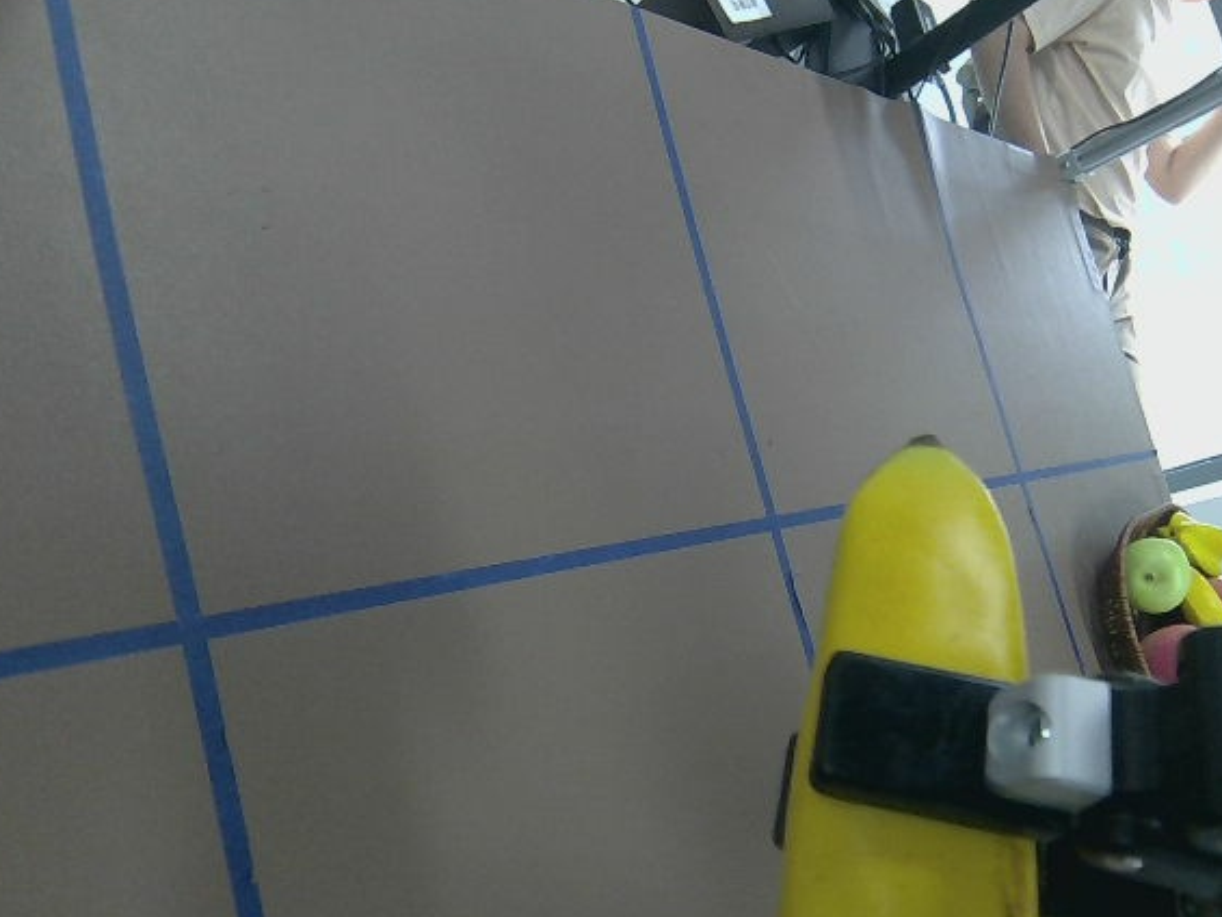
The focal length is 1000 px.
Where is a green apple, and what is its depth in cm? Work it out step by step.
Location: (1158, 567)
Edge pixels: (1158, 539), (1158, 613)
Span in the image = 613 - 539 = 74 px
Real span ≈ 7.5 cm
Distance = focal length · real span / span in the image = 1000 · 7.5 / 74 = 101.4 cm
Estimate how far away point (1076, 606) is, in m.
0.99
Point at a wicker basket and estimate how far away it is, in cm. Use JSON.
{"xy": [1123, 623], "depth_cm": 99.8}
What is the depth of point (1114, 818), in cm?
15.4
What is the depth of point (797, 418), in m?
0.75
